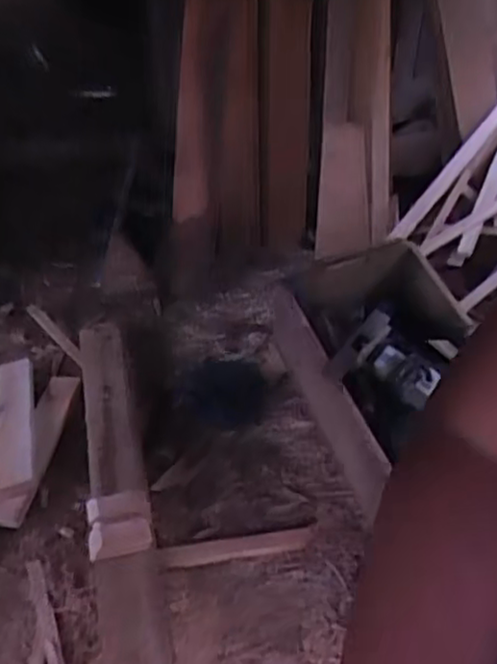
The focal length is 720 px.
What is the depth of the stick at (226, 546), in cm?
146.8
